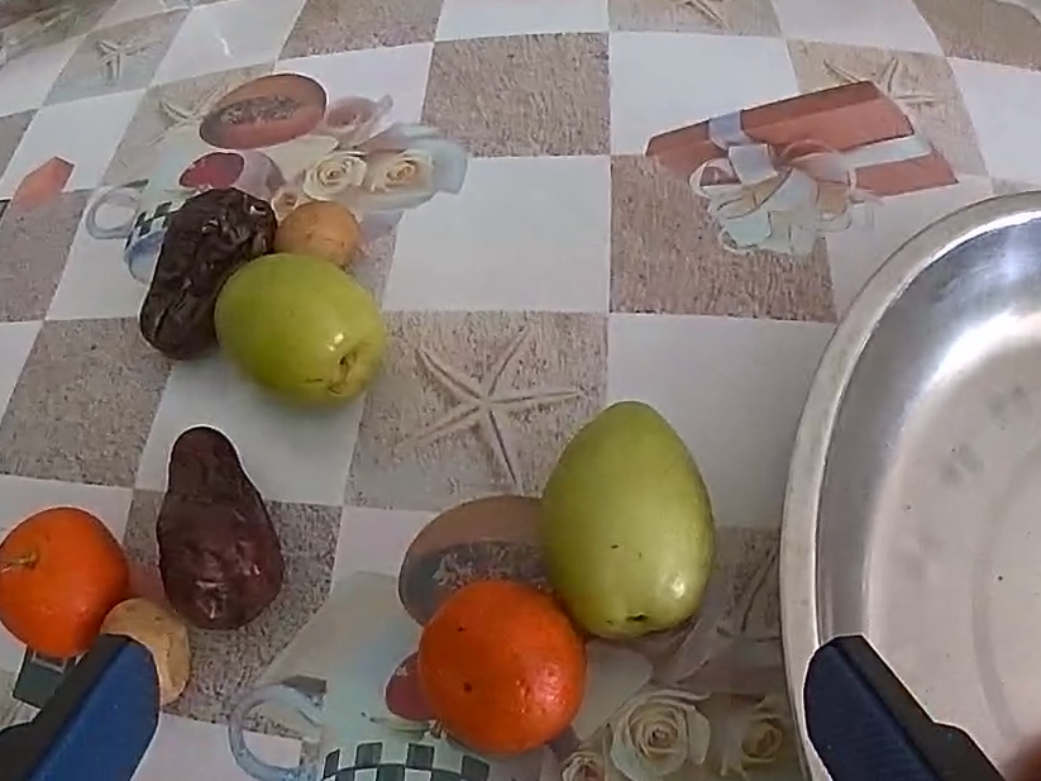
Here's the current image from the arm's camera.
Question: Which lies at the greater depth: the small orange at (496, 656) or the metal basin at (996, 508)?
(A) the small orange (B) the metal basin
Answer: (B) the metal basin

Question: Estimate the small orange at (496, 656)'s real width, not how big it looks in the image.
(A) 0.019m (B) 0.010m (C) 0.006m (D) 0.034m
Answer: (D) 0.034m

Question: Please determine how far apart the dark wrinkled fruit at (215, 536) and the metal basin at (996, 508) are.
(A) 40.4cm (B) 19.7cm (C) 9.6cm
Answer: (B) 19.7cm

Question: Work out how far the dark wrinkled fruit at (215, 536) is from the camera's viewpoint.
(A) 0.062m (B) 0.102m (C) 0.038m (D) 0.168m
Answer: (D) 0.168m

